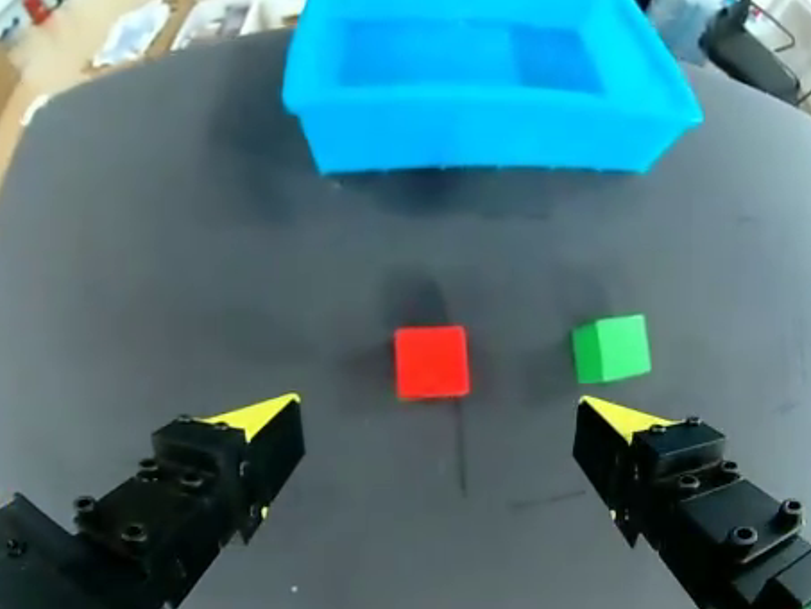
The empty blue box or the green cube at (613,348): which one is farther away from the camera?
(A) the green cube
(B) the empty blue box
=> B
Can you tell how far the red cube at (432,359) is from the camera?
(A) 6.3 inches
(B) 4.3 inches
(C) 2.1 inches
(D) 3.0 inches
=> A
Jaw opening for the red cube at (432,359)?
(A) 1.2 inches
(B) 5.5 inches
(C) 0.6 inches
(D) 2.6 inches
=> A
